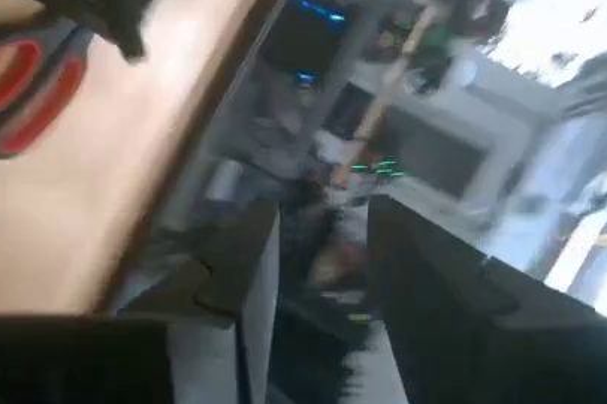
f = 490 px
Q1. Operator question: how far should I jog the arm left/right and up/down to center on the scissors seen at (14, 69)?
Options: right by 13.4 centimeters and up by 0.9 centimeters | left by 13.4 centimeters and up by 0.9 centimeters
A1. left by 13.4 centimeters and up by 0.9 centimeters

